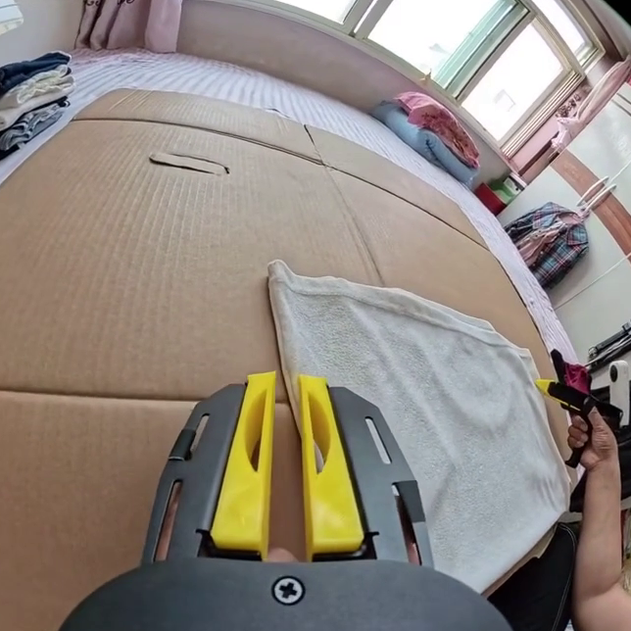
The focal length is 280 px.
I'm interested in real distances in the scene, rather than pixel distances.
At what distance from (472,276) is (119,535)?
1037 millimetres

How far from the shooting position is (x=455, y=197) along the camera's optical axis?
1734mm

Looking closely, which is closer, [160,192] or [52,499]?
[52,499]

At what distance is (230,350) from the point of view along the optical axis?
0.926 feet

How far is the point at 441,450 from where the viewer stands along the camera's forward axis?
33.3cm

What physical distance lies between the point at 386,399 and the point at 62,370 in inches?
14.14

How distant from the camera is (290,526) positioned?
0.661 ft

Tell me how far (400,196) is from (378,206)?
0.791 feet

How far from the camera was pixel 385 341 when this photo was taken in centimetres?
38.8

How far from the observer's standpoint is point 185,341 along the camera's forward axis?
26.3cm

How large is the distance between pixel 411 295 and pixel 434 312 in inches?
2.13

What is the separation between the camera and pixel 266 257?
0.40 meters

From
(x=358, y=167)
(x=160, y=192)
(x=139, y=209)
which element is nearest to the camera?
(x=139, y=209)

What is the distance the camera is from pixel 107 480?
0.15 meters

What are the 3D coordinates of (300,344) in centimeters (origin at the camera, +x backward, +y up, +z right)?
(-31.5, -3.2, -1.7)

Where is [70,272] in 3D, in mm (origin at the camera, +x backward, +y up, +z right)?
(-238, 66, -275)

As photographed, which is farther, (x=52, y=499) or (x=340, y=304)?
(x=340, y=304)

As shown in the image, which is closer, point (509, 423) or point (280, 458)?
point (280, 458)

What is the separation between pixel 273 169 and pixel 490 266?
982 millimetres

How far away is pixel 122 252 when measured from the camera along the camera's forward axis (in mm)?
289

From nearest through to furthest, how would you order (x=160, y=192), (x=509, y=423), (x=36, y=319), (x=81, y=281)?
(x=36, y=319)
(x=81, y=281)
(x=160, y=192)
(x=509, y=423)

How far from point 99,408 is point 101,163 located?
46.2cm

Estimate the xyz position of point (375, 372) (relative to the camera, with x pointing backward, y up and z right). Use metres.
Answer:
(-0.343, -0.070, 0.078)
